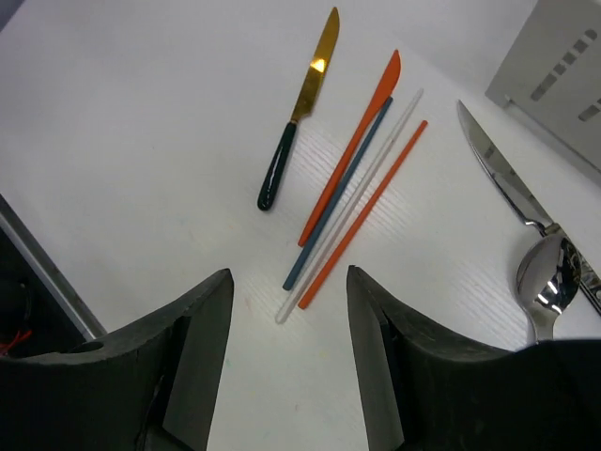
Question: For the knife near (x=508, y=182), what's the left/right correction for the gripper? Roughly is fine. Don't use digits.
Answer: right seventeen centimetres

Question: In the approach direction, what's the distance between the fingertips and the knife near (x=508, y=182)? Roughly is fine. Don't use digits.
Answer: thirteen centimetres

